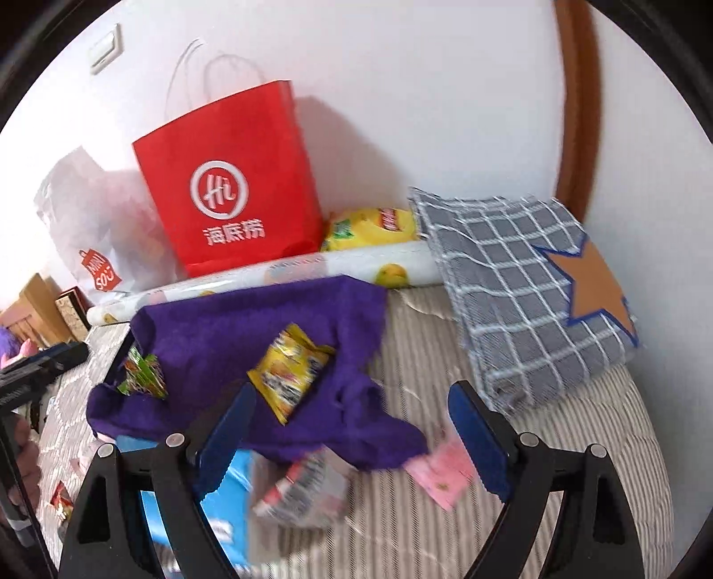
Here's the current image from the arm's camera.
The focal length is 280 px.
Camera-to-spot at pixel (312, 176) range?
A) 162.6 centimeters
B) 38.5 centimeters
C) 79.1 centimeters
B) 38.5 centimeters
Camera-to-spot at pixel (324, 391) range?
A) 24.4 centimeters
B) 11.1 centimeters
A) 24.4 centimeters
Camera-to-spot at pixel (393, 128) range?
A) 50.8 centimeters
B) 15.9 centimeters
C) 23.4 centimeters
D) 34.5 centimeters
D) 34.5 centimeters
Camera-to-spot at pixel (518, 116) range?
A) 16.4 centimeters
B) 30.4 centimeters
B) 30.4 centimeters
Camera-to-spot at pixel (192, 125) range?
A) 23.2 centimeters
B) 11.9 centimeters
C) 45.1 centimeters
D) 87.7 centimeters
A) 23.2 centimeters
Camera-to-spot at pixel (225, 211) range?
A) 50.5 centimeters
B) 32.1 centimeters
B) 32.1 centimeters
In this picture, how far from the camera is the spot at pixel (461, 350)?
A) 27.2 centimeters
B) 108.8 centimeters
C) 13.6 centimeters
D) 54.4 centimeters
A) 27.2 centimeters
